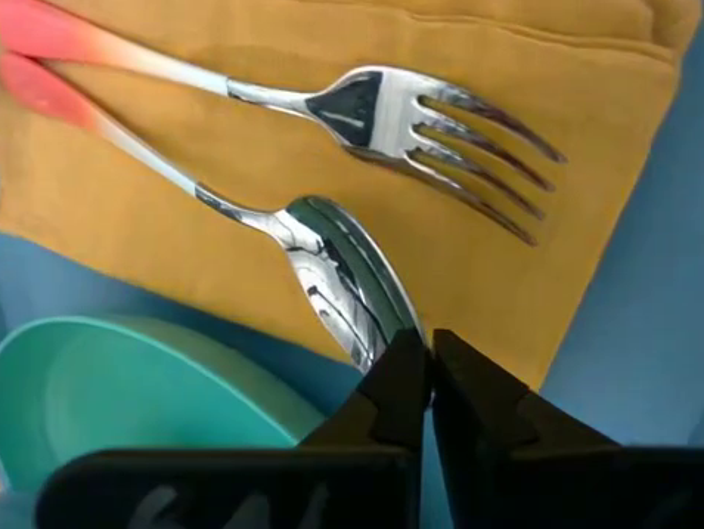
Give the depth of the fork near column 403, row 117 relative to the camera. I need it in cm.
The fork near column 403, row 117 sits about 11.0 centimetres away.
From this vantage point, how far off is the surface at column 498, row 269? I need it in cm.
About 11.6 centimetres.
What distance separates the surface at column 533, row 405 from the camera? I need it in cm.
Roughly 6.7 centimetres from the viewpoint.
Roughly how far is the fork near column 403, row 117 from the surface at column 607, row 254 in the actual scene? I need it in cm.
I get 5.9 centimetres.
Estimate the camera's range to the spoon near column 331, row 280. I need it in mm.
Close to 122 millimetres.
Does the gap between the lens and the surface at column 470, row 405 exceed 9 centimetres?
No.
